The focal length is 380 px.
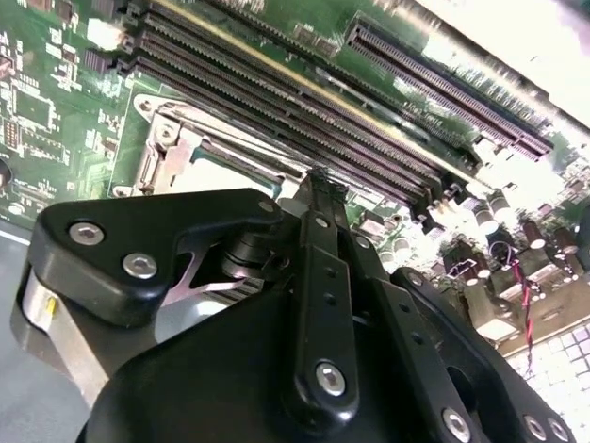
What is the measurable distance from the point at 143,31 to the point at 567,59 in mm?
126

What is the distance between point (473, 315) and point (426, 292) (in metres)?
0.104

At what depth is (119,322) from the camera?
7.0 centimetres

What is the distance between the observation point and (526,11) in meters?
0.061

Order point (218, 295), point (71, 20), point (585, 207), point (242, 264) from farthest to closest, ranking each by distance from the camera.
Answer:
point (218, 295)
point (585, 207)
point (71, 20)
point (242, 264)

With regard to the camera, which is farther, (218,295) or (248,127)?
(218,295)

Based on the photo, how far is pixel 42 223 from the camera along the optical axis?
0.070 meters

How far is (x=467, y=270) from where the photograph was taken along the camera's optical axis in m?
0.194

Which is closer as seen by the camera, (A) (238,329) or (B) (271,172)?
(A) (238,329)

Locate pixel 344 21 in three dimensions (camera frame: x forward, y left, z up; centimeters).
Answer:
(12.7, -1.7, 6.8)

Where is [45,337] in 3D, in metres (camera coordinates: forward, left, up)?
(0.078, 0.053, -0.025)

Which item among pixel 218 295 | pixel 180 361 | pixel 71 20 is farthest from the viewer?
pixel 218 295

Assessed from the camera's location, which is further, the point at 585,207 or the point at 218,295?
the point at 218,295

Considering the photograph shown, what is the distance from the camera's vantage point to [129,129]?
164 millimetres

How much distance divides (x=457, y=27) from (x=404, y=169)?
99 millimetres

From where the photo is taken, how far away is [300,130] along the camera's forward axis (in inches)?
6.19

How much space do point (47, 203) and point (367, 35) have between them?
0.610 feet

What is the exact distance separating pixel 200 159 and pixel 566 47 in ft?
0.434

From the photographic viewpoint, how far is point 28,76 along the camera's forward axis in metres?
0.152

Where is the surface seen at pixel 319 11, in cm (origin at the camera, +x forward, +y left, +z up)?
(12.5, -0.8, 7.1)

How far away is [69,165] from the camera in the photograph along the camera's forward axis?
0.182 metres

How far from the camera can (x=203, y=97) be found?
0.147 meters
